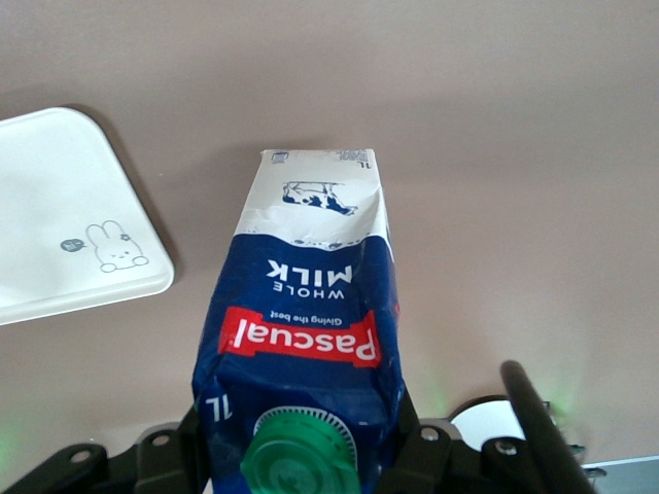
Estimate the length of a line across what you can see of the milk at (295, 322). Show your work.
Physical size ≈ 6.8 cm
Opposite edges: (205, 323), (397, 321)
Size in pixels = √((397 - 205)² + (323 - 321)²) = 192 px
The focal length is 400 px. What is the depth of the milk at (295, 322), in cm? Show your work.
Distance = focal length × physical size / size in pixels = 400 × 6.8 / 192 = 14.2 cm
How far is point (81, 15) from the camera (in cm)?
33.0
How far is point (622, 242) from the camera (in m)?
0.45
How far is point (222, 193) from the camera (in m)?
0.42
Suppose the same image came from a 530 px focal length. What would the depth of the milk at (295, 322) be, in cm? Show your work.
Distance = focal length × physical size / size in pixels = 530 × 6.8 / 192 = 18.8 cm
